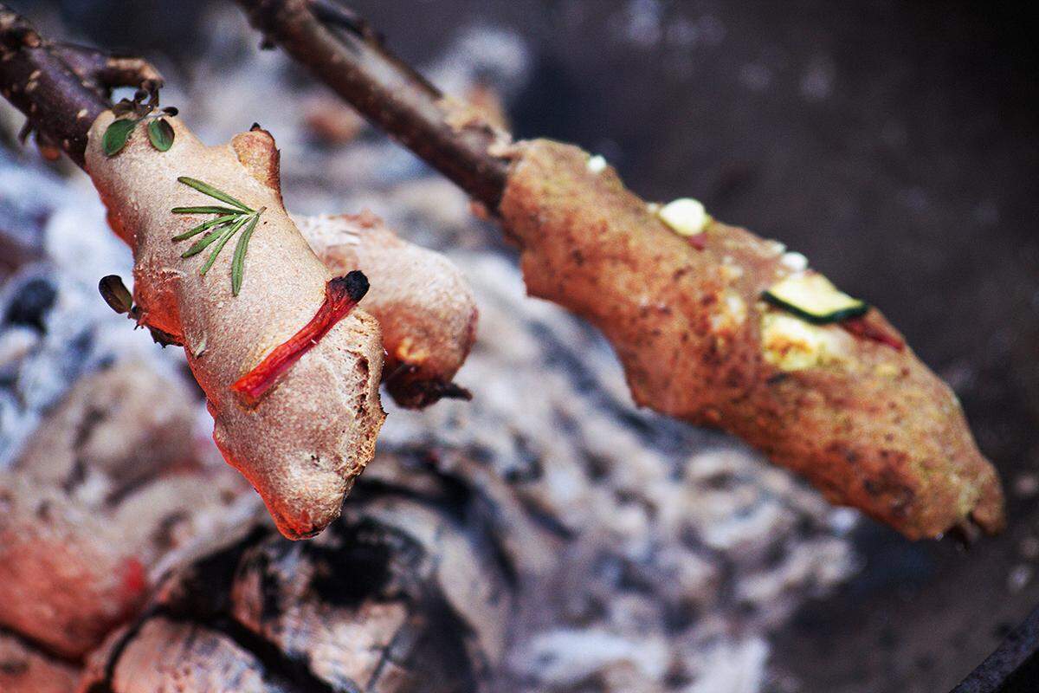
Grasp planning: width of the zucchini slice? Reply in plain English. Somewhere near 1.5 cm.
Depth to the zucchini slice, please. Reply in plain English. About 26.4 cm from the camera.
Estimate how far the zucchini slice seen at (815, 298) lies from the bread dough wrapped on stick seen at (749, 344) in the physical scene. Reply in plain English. approx 2.5 cm
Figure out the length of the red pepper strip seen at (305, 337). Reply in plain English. It measures roughly 3.8 cm.
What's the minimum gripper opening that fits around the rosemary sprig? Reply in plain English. roughly 2.2 cm
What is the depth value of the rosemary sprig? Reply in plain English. It's roughly 19.6 cm from the lens.
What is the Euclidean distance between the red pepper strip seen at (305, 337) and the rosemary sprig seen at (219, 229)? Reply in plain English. Around 3.4 cm.
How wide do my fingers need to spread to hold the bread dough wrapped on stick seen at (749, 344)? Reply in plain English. Roughly 6.0 cm.
